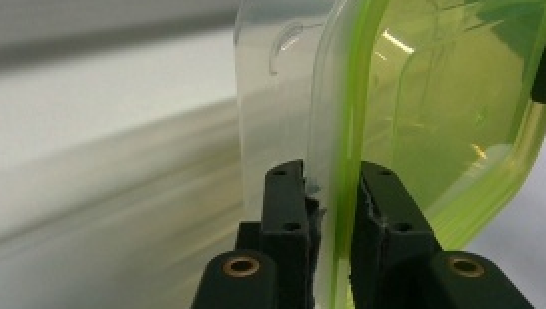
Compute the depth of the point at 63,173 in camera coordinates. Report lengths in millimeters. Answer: 182 mm.
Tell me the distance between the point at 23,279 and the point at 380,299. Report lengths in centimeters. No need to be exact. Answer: 14 cm.
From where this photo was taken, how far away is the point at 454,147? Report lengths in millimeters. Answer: 178 mm.
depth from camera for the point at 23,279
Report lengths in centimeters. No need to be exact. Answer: 16 cm.
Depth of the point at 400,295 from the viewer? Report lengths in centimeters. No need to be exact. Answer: 8 cm.
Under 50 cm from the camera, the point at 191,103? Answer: Yes.
